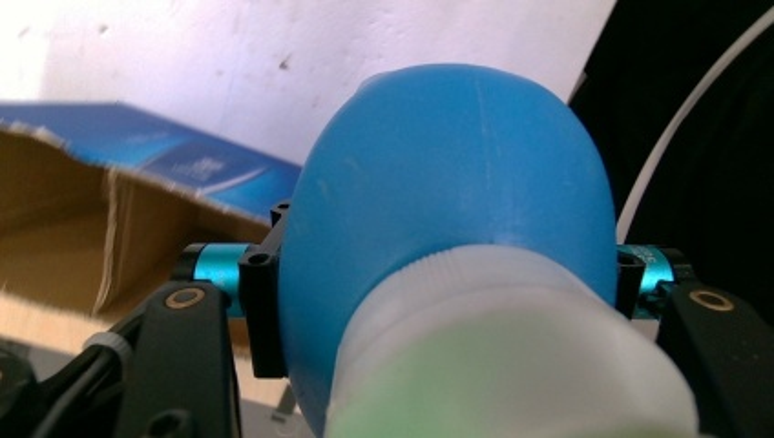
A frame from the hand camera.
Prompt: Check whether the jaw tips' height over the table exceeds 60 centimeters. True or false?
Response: false

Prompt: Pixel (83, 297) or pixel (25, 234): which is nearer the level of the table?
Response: pixel (25, 234)

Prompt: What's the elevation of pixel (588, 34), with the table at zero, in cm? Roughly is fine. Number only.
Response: 0

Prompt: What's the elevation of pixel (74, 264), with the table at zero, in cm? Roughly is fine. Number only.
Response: 12

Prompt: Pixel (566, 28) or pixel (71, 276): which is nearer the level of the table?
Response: pixel (566, 28)

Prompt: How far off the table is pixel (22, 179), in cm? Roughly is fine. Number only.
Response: 10

